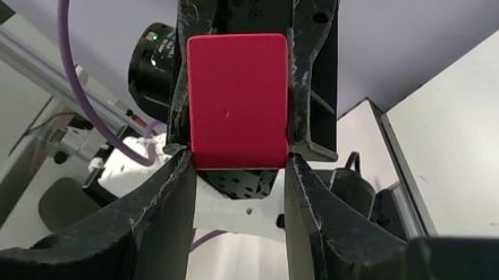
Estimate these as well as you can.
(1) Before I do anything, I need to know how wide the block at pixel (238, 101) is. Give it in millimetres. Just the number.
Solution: 30
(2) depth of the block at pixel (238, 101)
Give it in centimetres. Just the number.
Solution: 13.4
